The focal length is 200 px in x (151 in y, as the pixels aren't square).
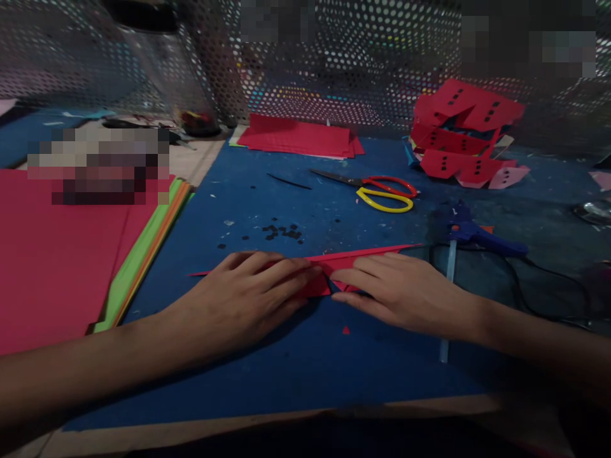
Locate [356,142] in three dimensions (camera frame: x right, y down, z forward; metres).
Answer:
(0.116, -0.255, 0.435)

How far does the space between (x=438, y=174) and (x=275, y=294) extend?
14.64 inches

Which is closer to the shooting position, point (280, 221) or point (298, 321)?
point (298, 321)

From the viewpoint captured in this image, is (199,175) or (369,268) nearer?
(369,268)

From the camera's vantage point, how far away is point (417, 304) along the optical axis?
6.25 inches

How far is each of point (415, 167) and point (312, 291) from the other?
384mm

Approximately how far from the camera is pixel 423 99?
0.33 m

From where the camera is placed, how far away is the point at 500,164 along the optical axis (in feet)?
0.99

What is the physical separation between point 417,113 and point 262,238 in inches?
15.75

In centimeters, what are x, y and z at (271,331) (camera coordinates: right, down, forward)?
(-3.1, 12.8, 19.4)

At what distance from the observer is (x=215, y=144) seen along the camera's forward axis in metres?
0.42

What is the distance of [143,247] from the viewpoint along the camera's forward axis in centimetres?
26.8

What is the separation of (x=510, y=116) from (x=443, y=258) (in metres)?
0.32

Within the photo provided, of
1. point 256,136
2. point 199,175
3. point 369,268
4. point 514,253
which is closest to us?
point 369,268

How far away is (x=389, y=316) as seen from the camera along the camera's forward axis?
17.8 cm

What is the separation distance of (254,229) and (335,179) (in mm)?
179

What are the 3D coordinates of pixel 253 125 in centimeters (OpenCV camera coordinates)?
(-10.4, -28.3, 44.1)

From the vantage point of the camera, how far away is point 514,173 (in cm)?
32.9

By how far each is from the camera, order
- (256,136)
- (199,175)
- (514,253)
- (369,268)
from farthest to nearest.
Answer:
(256,136)
(199,175)
(514,253)
(369,268)

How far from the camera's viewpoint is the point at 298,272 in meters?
0.21

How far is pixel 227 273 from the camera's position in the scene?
0.20 metres

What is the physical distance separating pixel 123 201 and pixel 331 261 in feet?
1.21
